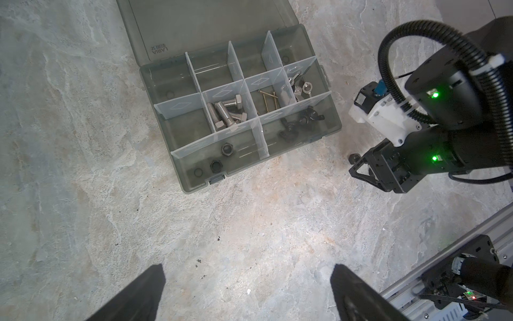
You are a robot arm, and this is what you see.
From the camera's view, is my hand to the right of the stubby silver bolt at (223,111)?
yep
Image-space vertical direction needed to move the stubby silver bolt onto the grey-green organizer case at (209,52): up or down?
up
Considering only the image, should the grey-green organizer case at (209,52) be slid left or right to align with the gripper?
right
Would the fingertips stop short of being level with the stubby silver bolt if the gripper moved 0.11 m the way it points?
yep
